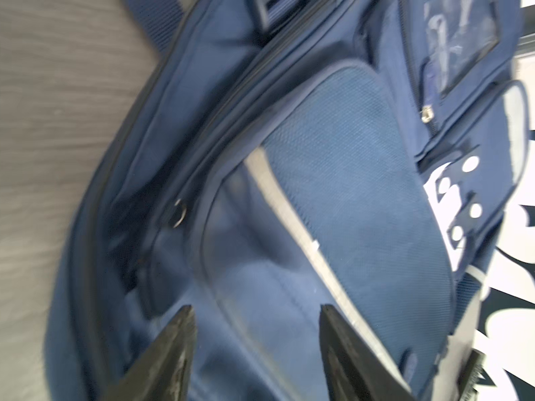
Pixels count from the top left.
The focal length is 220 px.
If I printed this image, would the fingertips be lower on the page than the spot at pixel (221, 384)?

no

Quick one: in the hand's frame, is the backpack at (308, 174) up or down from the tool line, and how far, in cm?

up: 4 cm

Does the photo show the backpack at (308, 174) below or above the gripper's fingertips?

above

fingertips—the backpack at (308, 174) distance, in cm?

7 cm

